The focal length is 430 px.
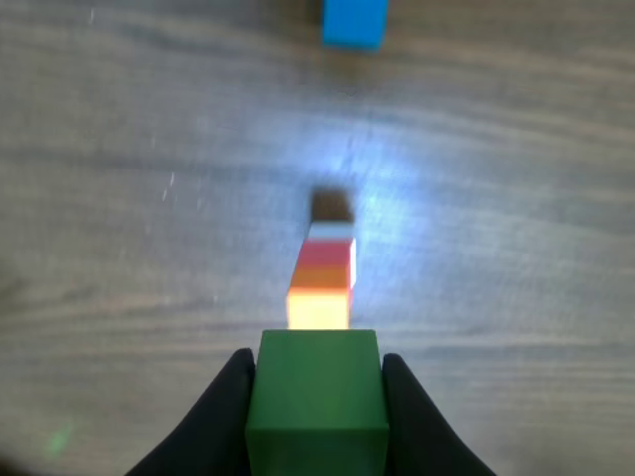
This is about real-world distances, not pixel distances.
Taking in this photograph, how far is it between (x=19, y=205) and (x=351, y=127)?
0.676 ft

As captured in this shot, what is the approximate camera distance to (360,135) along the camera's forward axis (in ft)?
0.757

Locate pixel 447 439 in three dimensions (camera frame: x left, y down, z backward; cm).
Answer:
(-1.9, 2.9, -6.2)

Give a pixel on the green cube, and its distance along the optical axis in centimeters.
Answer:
(314,398), 7.8 centimeters

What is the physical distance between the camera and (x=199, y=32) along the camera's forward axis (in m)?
0.219

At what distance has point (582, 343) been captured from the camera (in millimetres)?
269

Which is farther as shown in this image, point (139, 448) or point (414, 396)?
point (139, 448)

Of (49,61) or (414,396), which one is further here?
(49,61)

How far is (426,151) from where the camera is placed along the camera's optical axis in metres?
0.231

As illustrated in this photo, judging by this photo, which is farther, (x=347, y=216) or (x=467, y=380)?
(x=467, y=380)

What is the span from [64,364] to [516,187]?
324mm

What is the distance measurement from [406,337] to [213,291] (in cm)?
12.7

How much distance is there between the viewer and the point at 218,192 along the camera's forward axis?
0.820 feet

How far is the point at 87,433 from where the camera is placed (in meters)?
0.339

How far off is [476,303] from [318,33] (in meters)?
0.179

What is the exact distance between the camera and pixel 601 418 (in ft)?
0.956

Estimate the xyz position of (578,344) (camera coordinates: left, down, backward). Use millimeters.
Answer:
(-165, 67, -269)

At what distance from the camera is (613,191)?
0.758 feet

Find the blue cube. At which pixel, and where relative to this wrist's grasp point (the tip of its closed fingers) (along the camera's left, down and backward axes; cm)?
(357, 20), offset (-1.6, -12.7, -9.0)
